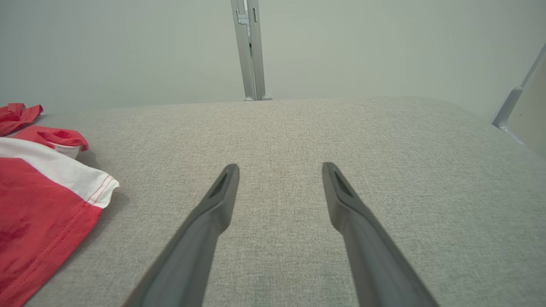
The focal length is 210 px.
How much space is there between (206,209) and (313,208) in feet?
0.43

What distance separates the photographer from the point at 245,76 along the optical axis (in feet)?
2.22

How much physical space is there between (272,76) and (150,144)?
491 millimetres

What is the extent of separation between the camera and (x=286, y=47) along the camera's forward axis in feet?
2.05

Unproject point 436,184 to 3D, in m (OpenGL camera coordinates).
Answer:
(0.168, -0.033, -0.210)

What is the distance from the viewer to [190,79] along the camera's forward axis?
0.68m

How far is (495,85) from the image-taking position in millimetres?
660

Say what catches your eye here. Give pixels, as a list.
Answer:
- garment (33, 201)

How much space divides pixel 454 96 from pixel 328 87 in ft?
1.42

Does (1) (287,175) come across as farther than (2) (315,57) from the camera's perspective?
No

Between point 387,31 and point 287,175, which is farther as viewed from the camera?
point 387,31

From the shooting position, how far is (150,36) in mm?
608

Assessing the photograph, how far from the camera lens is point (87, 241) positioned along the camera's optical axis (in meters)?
0.18

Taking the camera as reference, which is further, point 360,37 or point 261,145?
point 360,37

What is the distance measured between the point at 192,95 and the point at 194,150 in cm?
52.0

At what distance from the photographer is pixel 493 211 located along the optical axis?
18.4cm

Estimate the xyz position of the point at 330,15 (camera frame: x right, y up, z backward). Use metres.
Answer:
(0.161, 0.378, -0.567)

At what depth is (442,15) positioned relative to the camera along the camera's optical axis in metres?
0.55
